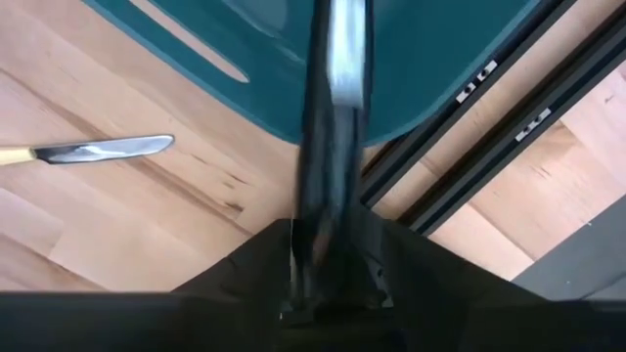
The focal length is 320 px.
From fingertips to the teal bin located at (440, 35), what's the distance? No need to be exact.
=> 10 cm
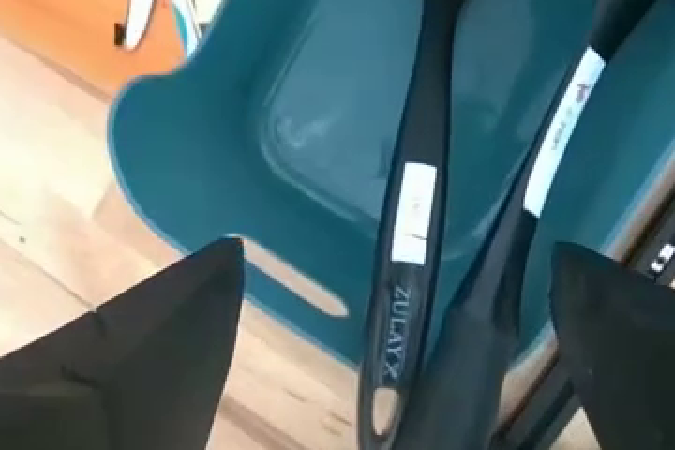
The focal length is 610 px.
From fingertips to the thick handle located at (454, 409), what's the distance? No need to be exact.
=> 11 cm
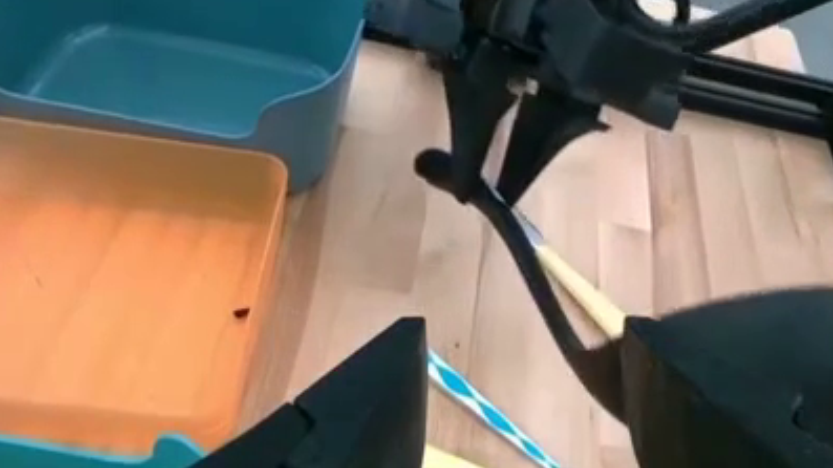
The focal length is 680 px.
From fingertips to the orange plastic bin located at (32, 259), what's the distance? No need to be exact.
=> 45 cm
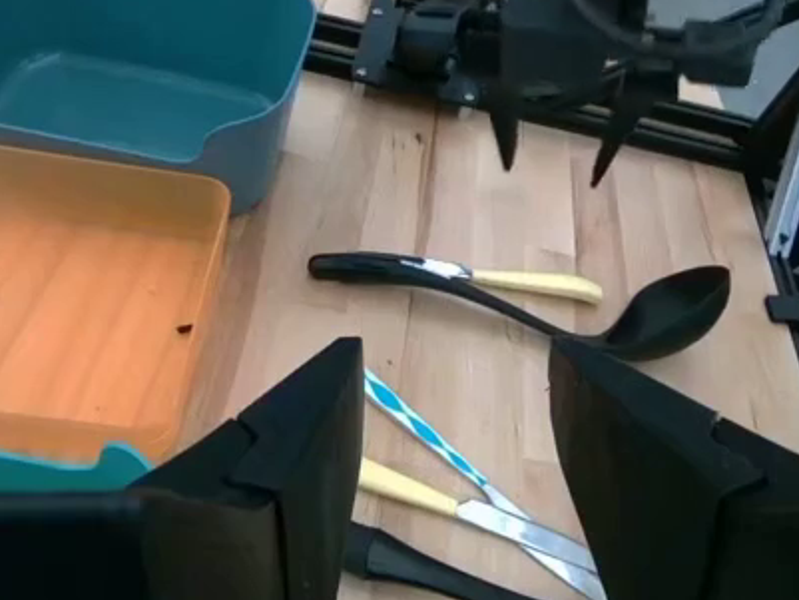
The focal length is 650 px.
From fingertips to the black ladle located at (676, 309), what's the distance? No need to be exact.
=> 43 cm
